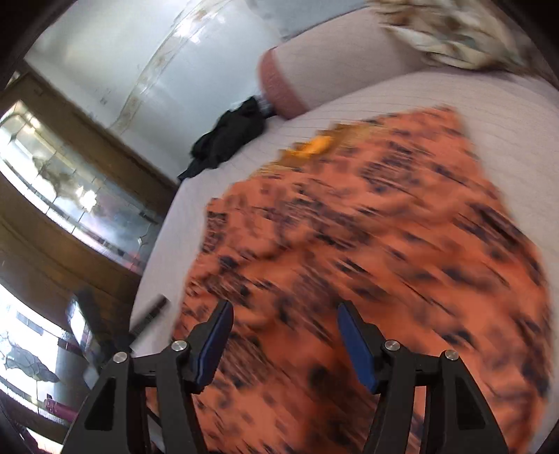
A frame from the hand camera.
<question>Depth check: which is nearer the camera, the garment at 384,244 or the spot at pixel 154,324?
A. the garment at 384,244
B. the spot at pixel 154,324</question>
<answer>A</answer>
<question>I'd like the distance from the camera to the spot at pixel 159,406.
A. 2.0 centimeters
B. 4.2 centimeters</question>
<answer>B</answer>
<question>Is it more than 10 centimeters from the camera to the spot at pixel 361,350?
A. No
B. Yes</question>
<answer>A</answer>
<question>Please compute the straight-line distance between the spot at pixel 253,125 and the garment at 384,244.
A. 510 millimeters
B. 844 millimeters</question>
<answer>A</answer>
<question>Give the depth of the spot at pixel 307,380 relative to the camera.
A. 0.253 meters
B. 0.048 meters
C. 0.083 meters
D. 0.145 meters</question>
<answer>D</answer>
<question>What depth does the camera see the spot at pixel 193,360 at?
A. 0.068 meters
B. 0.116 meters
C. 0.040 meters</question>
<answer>A</answer>
